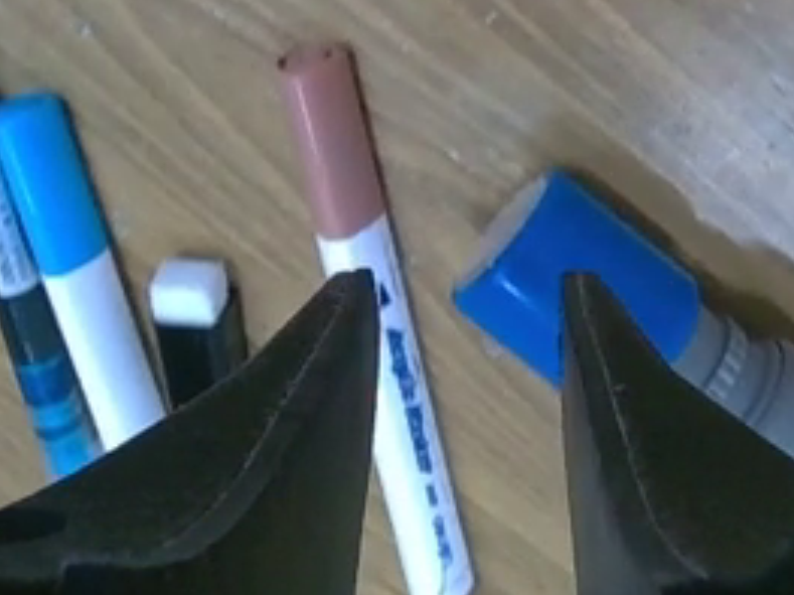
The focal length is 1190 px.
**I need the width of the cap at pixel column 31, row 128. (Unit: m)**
0.012 meters

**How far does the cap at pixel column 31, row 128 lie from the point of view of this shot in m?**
0.200 meters

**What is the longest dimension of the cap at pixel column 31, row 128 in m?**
0.031 meters

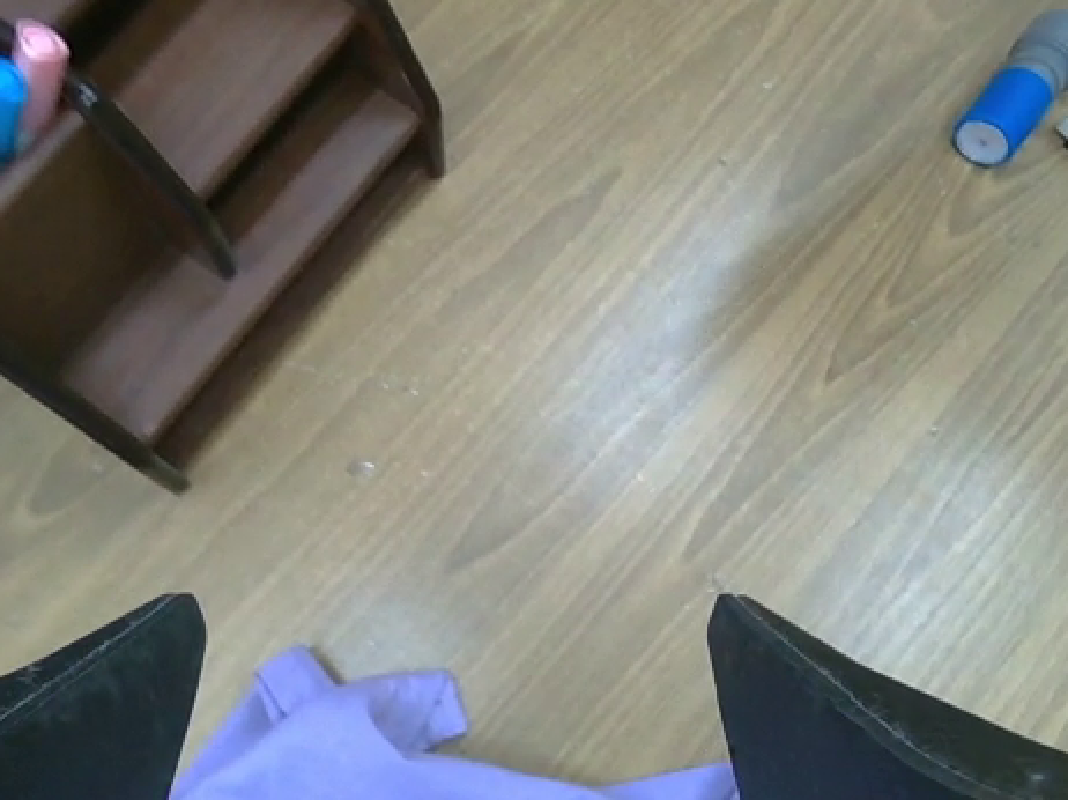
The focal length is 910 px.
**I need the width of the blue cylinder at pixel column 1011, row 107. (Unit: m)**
0.025 meters

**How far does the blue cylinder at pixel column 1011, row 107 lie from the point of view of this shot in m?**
0.378 meters

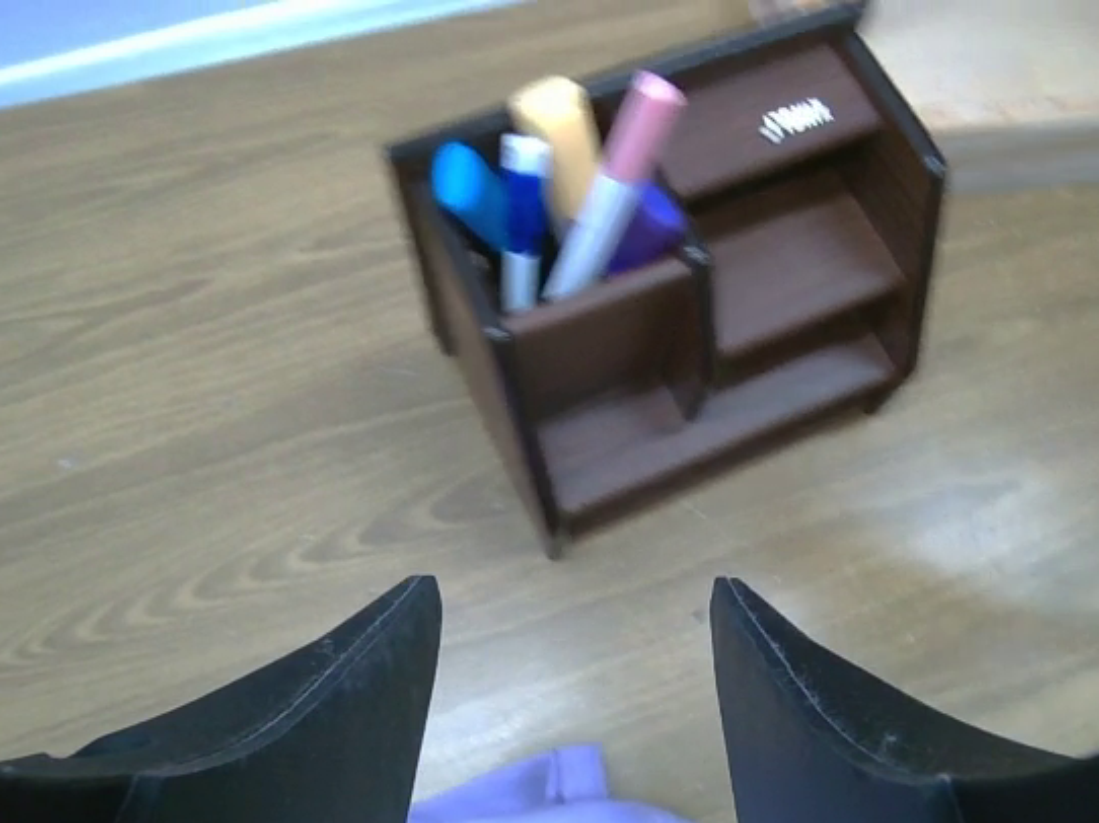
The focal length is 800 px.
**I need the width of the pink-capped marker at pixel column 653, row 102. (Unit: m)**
0.016 meters

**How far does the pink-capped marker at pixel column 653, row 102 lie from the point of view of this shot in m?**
0.229 meters

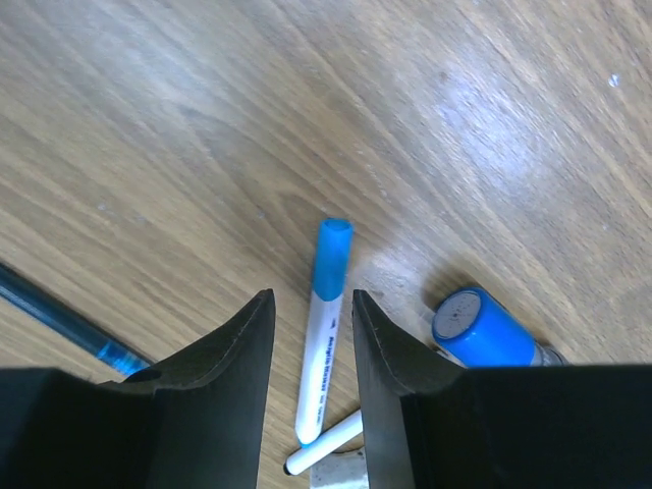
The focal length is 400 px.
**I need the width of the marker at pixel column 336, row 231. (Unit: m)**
0.012 meters

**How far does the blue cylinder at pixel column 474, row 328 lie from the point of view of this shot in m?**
0.146 meters

